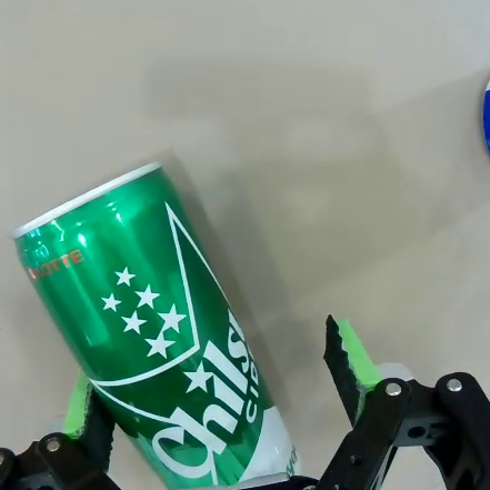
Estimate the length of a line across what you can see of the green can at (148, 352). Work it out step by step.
Real span ≈ 4.6 cm
Opposite edges: (91, 380), (231, 313)
Apparent span = sqrt((231 - 91)^2 + (380 - 313)^2) = 155 px
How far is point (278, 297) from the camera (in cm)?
15.1
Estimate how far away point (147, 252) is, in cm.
10.0
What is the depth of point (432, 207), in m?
0.14
